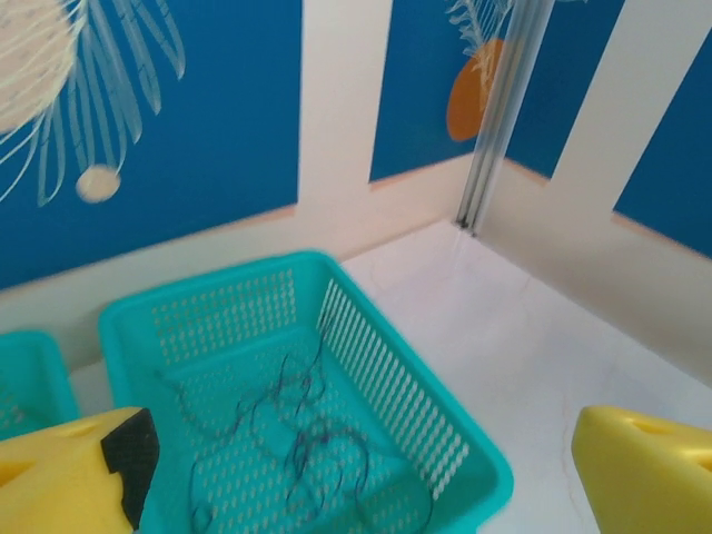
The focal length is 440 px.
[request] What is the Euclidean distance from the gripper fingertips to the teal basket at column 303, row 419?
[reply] Around 40.6 cm to the teal basket at column 303, row 419.
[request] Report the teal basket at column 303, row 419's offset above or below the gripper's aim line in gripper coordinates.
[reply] Shift 28.3 cm down.
